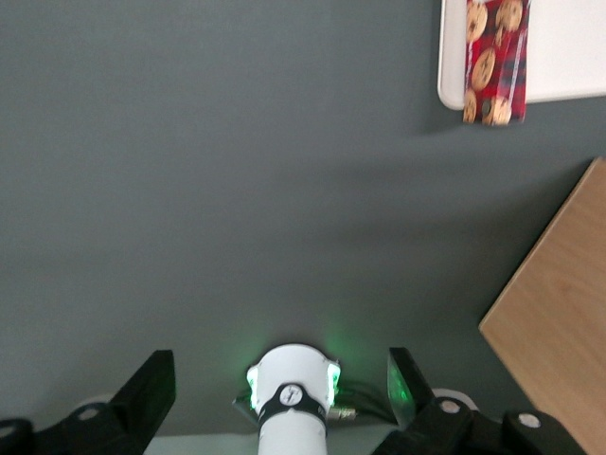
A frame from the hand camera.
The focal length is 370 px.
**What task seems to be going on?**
A robot seems to be handling a cookie packet at a white tray.

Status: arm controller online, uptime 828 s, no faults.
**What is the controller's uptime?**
The controller's uptime is 828 s.

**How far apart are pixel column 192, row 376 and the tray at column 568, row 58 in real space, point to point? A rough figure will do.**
0.84m

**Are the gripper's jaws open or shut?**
Open

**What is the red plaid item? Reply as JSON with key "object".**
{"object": "cookie packet"}

